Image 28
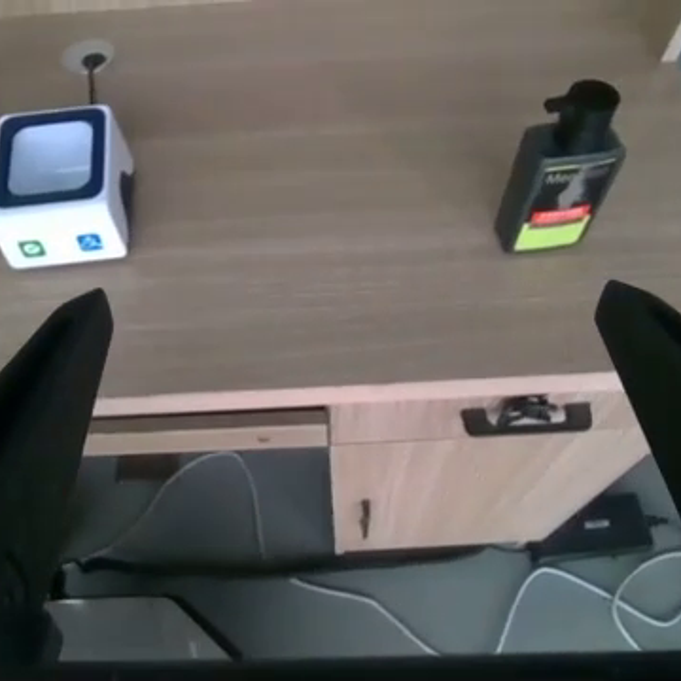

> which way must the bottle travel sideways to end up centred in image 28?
left
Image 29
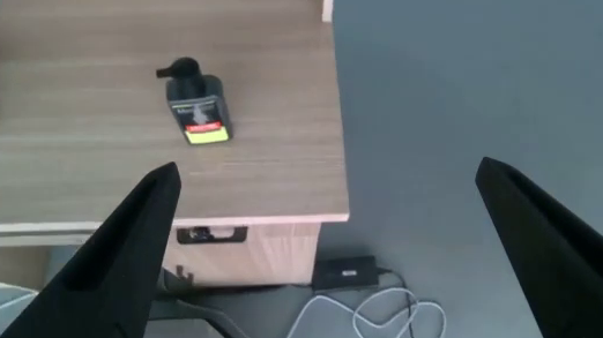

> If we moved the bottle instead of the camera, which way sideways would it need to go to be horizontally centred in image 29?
right
